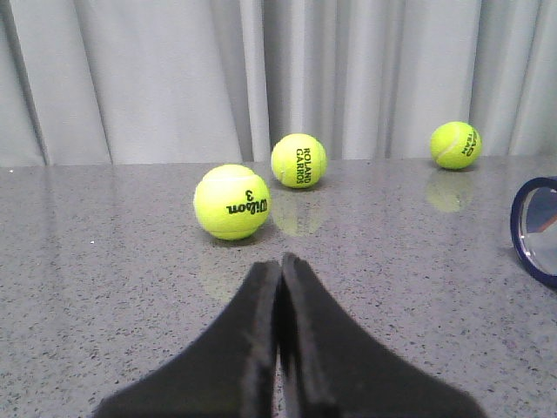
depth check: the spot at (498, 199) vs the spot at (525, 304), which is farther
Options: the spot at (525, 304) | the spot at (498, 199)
the spot at (498, 199)
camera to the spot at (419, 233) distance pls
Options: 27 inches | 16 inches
16 inches
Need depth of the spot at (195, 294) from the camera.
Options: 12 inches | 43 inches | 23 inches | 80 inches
12 inches
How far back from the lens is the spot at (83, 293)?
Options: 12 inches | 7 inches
12 inches
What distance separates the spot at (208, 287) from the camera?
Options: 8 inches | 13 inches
13 inches
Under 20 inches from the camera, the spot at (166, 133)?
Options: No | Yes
No
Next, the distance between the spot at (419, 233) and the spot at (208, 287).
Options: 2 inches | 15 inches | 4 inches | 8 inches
8 inches
